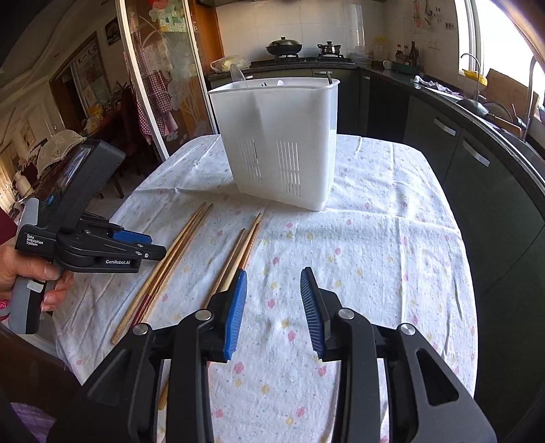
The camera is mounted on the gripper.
Depth reading at the white holder at (279, 143)? -> 0.215 m
Report the depth value at the point at (134, 207). -> 0.342 m
Tell me which of the point at (353, 108) and the point at (106, 259) sits nearer to the lens. -> the point at (106, 259)
Give me the range from the camera to the point at (357, 239). -> 0.231 m
